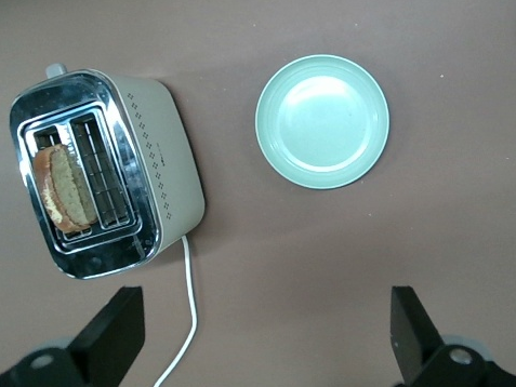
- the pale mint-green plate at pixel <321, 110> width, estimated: 7.8 inches
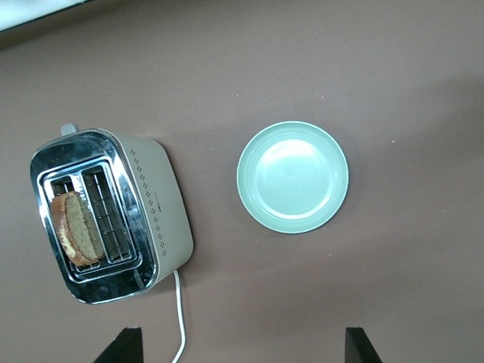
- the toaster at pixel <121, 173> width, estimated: 8.5 inches
